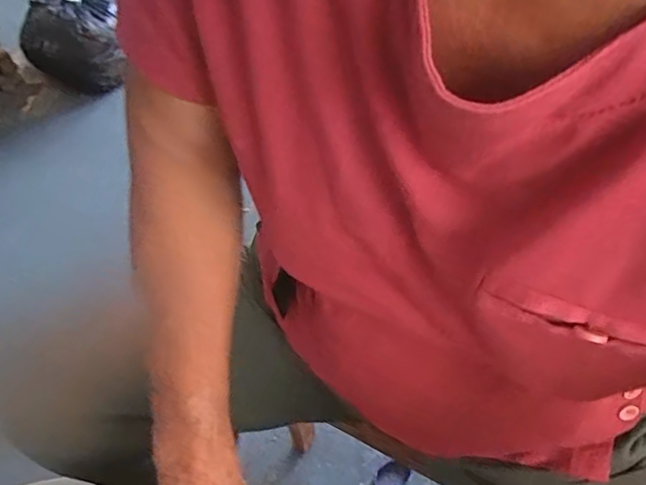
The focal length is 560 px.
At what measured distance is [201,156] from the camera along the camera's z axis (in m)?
0.33

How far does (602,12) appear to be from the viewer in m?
0.16

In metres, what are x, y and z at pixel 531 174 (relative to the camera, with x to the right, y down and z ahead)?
(0.072, -0.023, 0.198)

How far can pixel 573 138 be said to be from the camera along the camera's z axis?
18.4cm

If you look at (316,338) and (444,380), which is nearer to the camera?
(444,380)

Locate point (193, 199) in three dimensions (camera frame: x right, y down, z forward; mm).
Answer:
(-76, -24, 333)

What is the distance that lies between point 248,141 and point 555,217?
149mm

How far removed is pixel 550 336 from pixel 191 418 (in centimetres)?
21.7

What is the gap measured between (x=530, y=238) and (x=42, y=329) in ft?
5.04

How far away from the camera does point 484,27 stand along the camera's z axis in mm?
184

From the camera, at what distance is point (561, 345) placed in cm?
23.5

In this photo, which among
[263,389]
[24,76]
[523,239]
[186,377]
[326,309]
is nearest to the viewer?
[523,239]

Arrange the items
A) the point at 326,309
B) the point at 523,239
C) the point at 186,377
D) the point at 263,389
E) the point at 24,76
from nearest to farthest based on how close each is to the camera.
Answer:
the point at 523,239, the point at 186,377, the point at 326,309, the point at 263,389, the point at 24,76

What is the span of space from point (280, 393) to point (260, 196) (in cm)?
26.7

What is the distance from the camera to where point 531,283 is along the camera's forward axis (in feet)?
0.72

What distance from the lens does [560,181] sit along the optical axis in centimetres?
19.2

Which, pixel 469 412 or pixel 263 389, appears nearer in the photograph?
pixel 469 412

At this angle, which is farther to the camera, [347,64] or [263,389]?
[263,389]

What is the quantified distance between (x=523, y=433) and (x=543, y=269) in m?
0.22

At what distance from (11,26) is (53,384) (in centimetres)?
97.5

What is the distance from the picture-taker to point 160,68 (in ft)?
0.96

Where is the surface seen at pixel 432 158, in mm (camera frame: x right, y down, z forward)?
(42, -31, 219)

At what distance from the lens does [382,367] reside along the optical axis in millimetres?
366
